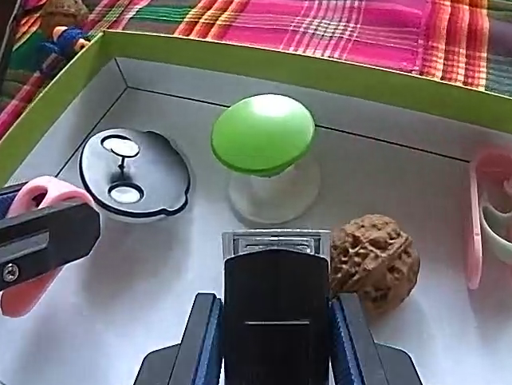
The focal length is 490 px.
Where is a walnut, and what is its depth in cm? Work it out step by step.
Position in the image: (374, 254)
Edges: (374, 214), (374, 314)
Span in pixels = 314 − 214 = 100 px
Real span ≈ 2.8 cm
Depth = focal length × real span / span in pixels = 490 × 2.8 / 100 = 13.7 cm
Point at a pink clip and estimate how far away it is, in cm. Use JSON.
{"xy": [502, 221], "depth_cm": 14.1}
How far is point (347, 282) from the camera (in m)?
0.132
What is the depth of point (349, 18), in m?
0.237
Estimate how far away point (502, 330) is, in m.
0.134
